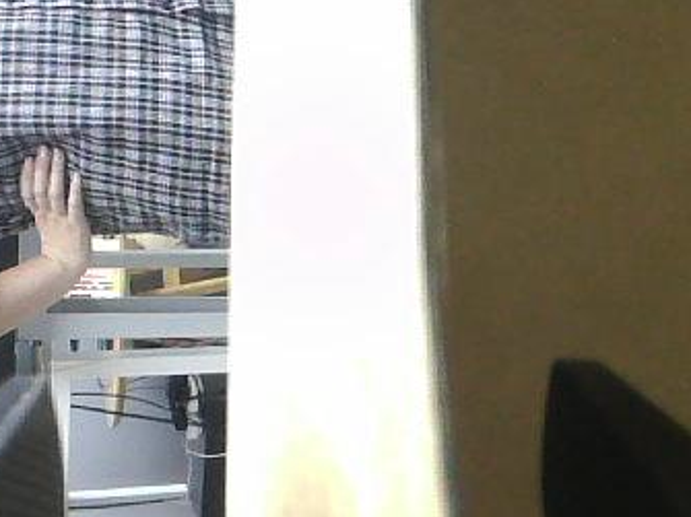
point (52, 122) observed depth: 34.3 inches.
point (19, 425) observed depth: 4.1 inches.
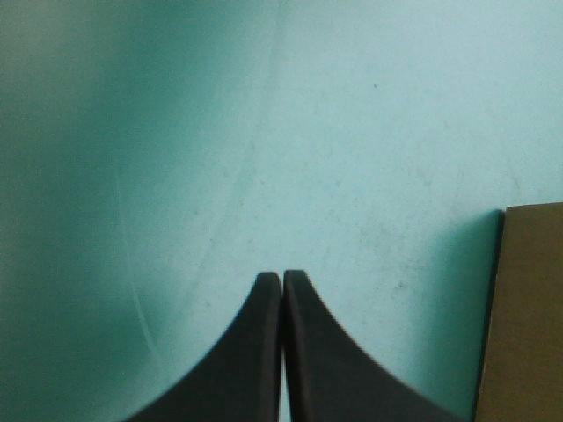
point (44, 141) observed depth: 9.2 inches.
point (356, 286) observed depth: 11.2 inches.
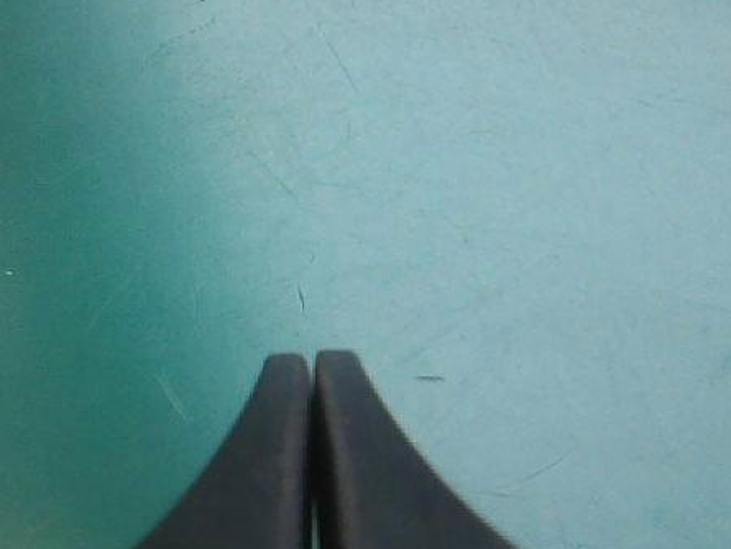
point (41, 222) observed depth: 11.6 inches.
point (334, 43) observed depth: 12.7 inches.
